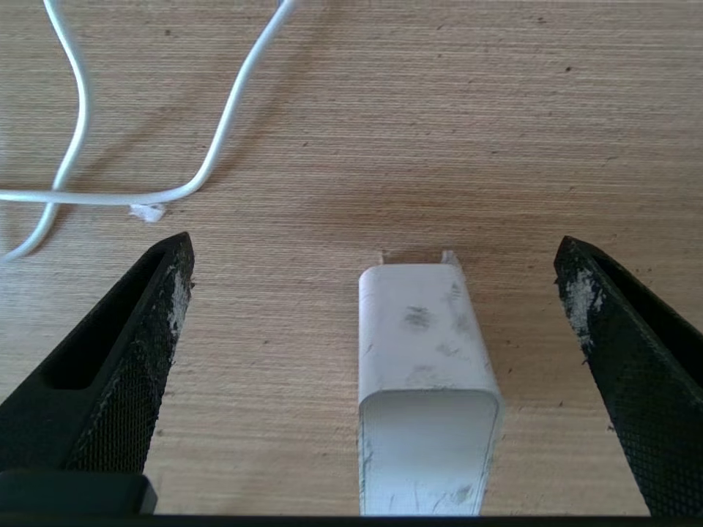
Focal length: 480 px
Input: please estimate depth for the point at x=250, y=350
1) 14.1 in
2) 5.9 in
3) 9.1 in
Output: 2
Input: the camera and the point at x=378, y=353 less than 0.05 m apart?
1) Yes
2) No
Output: 2
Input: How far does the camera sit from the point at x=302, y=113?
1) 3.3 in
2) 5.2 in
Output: 2
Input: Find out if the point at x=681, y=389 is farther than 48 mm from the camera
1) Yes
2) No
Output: 1
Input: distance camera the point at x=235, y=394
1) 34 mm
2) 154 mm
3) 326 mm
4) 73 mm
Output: 2
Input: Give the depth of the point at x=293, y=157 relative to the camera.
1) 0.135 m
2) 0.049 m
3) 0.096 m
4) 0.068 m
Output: 1
